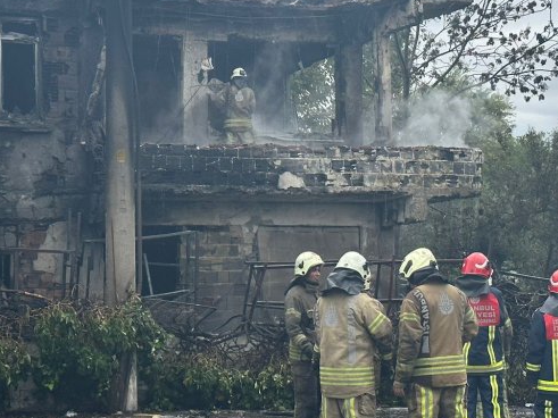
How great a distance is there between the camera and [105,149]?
1705cm

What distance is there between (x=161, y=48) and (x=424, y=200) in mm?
5124

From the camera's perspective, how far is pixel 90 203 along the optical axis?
63.3ft

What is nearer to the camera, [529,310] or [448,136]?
[529,310]

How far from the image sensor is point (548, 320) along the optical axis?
11.3 meters

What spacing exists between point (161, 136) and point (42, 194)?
302 cm

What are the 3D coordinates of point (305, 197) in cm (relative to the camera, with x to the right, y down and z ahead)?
(40, -19, 2009)

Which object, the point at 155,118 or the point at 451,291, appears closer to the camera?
the point at 451,291

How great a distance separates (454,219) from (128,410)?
38.5ft

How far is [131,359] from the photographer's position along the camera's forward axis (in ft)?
52.3

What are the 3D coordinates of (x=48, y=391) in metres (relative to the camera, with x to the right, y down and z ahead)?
(-2.72, 2.15, 15.37)

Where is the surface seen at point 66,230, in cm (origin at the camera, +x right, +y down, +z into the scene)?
(-317, 31, 1936)

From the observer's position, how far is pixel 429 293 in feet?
31.6

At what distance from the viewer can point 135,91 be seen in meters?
16.7

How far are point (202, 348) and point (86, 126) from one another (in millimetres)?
4298

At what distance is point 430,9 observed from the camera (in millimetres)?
21631

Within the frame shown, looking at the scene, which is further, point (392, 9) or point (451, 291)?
point (392, 9)

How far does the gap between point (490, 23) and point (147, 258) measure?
495 inches

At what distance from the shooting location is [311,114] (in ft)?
125

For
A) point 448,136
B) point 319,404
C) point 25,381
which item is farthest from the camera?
point 448,136

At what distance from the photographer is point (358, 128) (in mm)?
22817

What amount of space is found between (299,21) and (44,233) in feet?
19.4

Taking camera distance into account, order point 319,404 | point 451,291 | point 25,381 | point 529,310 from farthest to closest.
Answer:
point 529,310 > point 25,381 > point 319,404 > point 451,291
